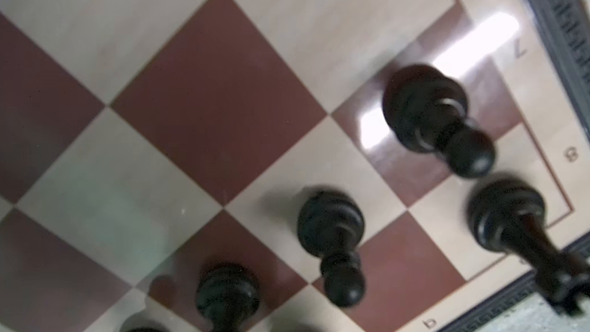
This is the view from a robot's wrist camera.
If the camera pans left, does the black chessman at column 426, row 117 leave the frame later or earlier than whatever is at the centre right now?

Earlier

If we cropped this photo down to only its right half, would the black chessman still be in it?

Yes

